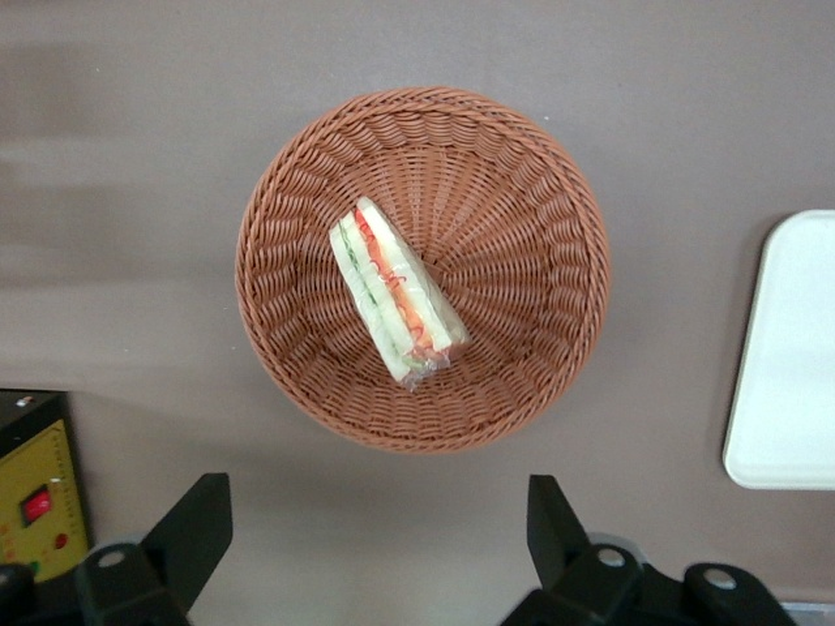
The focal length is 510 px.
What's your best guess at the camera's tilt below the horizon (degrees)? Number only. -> 74
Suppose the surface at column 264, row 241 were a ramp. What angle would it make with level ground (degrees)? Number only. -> 61
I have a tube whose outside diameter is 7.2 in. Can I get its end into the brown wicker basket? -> Yes.
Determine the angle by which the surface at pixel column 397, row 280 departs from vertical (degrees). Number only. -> 47
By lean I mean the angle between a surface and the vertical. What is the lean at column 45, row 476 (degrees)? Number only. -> 0
